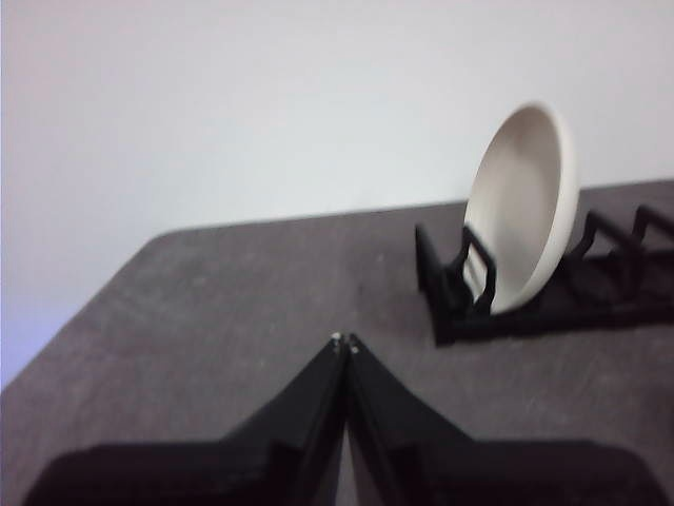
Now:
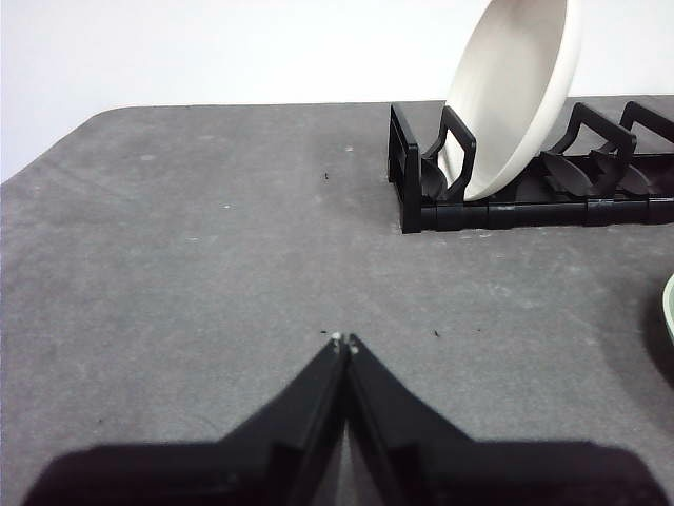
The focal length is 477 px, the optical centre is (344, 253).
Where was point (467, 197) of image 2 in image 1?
[493, 312]
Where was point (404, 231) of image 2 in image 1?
[437, 344]
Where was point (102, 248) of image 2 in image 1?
[164, 378]
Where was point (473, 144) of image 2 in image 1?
[494, 262]
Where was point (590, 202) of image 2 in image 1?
[613, 307]
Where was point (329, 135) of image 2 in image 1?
[360, 246]
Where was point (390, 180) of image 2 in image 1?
[420, 290]
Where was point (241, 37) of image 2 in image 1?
[277, 163]
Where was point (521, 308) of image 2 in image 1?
[557, 424]
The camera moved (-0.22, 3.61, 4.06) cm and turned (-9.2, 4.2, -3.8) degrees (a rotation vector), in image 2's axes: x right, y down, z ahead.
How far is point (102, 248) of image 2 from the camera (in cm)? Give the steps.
Match in image 1: (164, 378)
Lens distortion: small
Without the rotation = (164, 378) rotated by (9.2, -4.2, 3.8) degrees = (123, 288)
Disparity in y = 288 − 248 = 40 px
Pixels from centre = 288 − 253 = 35 px
Depth = (focal length × move down − pixels from centre × move ahead) / disparity = (477 × 3.61 − 35 × 4.06) / 40 = (1721.97 − 142.1) / 40 = 1579.87 / 40 = 39.5 cm
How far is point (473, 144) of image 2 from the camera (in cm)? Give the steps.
Match in image 1: (494, 262)
Lens distortion: small
Without the rotation = (494, 262) rotated by (9.2, -4.2, 3.8) degrees = (459, 194)
Disparity in y = 194 − 144 = 50 px
Pixels from centre = 194 − 253 = -59 px
Depth = (focal length × move down − pixels from centre × move ahead) / disparity = (477 × 3.61 − (-59) × 4.06) / 50 = (1721.97 − (-239.54)) / 50 = 1961.51 / 50 = 39.2 cm
